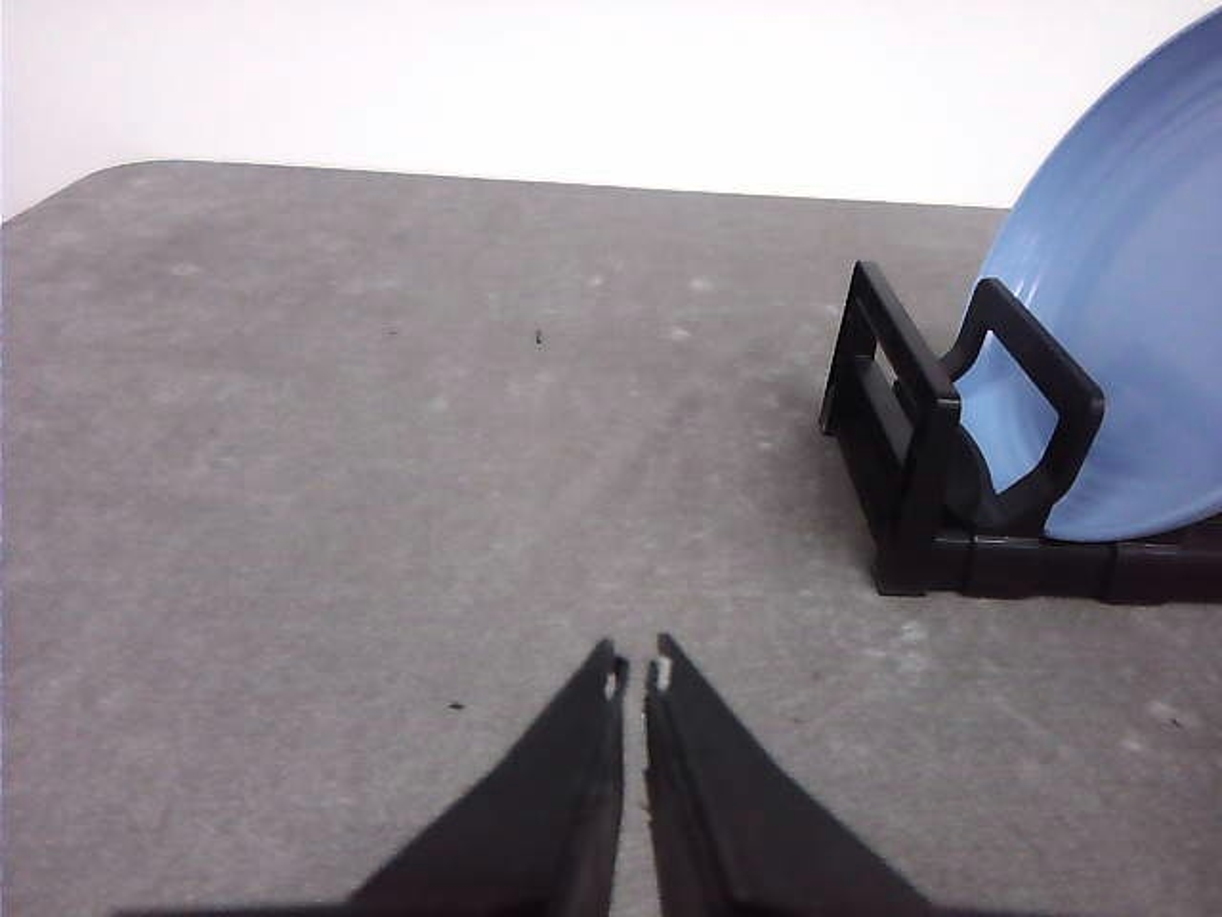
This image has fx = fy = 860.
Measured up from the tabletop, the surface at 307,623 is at 0 centimetres.
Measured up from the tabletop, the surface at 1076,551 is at 2 centimetres.
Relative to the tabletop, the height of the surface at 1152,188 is 12 centimetres.
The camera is 21 centimetres above the tabletop.
